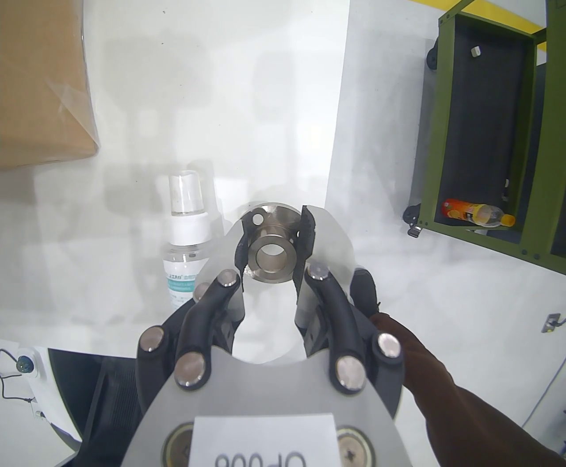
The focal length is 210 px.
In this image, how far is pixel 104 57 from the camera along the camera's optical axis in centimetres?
13.5

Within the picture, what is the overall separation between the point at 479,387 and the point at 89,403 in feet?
5.968

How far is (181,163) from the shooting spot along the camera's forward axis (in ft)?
0.501

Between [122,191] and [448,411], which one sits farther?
[448,411]

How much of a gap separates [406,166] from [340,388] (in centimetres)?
89.1

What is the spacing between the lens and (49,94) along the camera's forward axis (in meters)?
0.107

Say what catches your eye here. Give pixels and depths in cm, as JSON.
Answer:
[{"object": "white collar", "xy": [190, 229], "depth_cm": 13.8}, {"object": "grey metal flanged bushing", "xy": [269, 260], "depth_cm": 12.7}]

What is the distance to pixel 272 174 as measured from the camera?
15.6 centimetres

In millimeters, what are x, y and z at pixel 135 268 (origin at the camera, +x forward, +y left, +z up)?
(171, 110, -34)

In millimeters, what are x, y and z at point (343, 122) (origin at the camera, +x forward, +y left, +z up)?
(713, -246, 358)

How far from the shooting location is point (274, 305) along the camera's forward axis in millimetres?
182

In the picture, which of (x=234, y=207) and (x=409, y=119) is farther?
(x=409, y=119)

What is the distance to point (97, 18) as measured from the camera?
0.421ft

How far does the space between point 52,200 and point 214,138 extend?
0.134 metres

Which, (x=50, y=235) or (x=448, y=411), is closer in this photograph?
(x=50, y=235)

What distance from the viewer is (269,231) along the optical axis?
0.402ft

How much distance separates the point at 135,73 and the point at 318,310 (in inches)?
7.28

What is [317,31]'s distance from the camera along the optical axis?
0.135 meters
